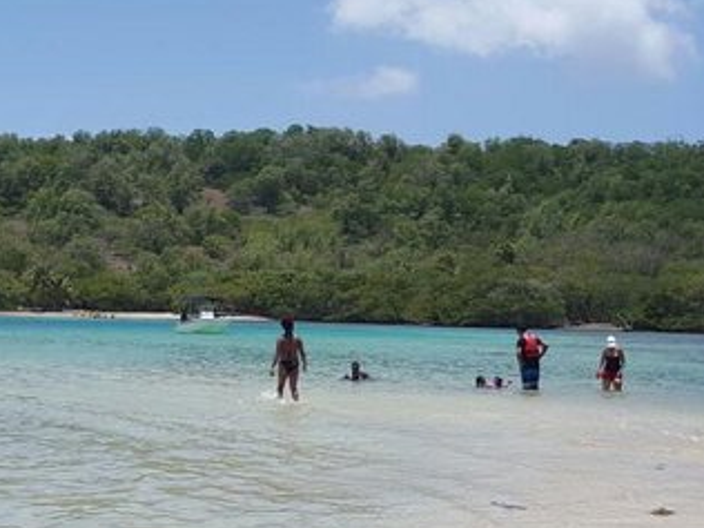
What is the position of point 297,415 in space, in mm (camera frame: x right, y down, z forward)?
(-1078, 2996, 23980)

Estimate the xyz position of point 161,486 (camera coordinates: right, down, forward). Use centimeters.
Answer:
(-217, 254, 1384)

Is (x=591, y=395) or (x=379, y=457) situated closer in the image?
(x=379, y=457)

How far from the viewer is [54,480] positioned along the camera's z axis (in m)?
14.2

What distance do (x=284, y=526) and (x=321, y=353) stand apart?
154 feet

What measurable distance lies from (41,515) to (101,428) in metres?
8.71

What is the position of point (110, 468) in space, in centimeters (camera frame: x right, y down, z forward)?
(-304, 258, 1527)

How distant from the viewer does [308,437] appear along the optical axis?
1987 cm

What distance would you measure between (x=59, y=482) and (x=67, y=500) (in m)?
1.33

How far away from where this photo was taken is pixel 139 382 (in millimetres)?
33359

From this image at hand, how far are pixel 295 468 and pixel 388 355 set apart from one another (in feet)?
137

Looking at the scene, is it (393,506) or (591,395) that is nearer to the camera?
(393,506)

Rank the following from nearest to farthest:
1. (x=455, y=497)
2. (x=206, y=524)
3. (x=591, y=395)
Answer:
(x=206, y=524), (x=455, y=497), (x=591, y=395)

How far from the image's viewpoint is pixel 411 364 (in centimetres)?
4868

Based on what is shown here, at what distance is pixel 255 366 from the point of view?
4362 centimetres

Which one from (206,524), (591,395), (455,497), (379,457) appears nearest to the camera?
(206,524)

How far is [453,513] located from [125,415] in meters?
11.3

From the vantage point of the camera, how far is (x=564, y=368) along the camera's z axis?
1917 inches

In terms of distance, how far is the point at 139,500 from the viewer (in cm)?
1287

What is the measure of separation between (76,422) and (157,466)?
6.35 meters

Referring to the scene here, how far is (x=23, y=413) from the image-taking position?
909 inches

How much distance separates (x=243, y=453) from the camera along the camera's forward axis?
56.9 ft

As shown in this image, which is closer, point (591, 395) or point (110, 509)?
point (110, 509)
